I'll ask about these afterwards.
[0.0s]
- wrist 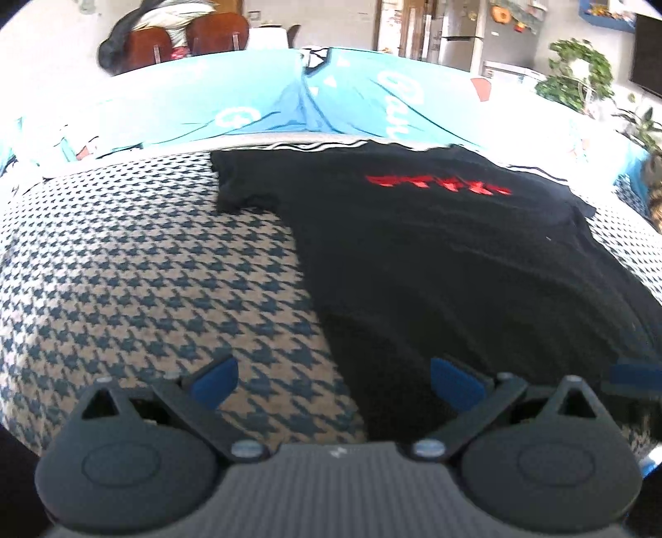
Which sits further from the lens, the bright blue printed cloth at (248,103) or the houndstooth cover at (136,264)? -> the bright blue printed cloth
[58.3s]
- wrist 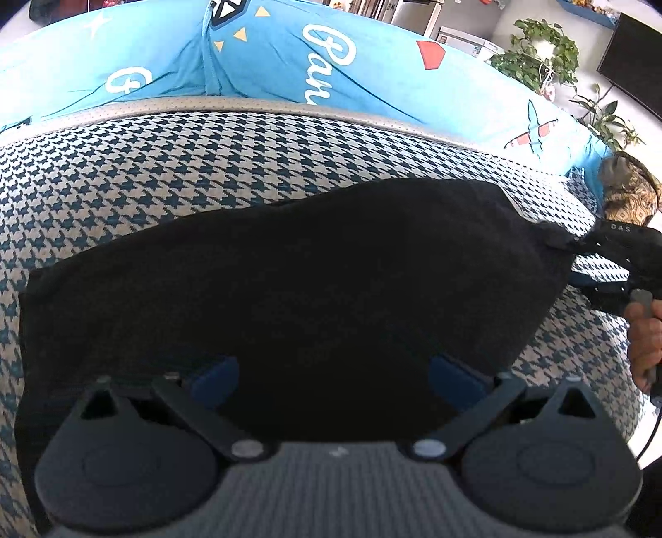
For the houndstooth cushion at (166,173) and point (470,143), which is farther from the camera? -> point (470,143)
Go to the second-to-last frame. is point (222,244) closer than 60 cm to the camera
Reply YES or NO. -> YES
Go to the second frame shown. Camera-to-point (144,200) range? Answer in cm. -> about 21.9 cm
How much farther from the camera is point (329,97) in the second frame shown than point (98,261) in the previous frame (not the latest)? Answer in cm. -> 16.9 cm
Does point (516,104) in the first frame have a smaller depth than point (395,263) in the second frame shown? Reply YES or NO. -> NO
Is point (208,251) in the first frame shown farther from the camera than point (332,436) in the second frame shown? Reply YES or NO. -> YES
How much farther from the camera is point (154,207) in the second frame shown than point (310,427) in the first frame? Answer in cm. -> 6.7 cm
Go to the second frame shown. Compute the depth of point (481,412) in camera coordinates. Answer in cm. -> about 7.1 cm
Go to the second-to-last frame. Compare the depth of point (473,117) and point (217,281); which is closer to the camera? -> point (217,281)
